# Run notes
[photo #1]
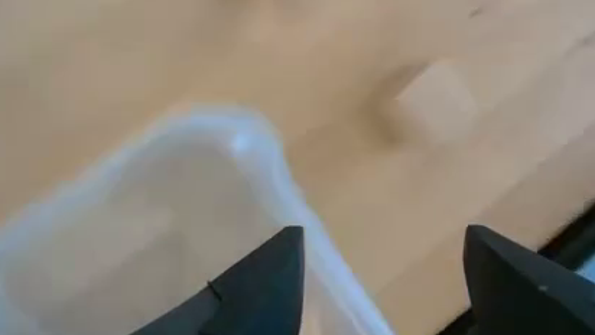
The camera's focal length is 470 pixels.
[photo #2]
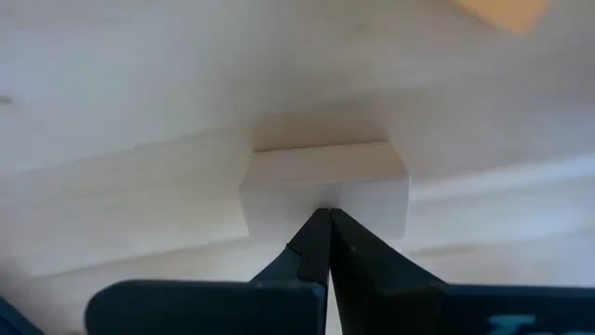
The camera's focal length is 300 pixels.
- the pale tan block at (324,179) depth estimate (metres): 0.113
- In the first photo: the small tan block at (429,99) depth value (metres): 0.251
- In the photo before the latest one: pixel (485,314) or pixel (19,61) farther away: pixel (19,61)
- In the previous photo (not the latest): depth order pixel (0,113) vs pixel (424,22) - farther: pixel (424,22)
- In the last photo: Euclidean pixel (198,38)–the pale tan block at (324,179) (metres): 0.071
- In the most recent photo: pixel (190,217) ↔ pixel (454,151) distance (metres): 0.132
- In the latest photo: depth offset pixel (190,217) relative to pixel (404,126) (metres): 0.028
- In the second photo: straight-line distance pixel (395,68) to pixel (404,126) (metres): 0.025
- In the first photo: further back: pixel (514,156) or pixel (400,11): pixel (514,156)
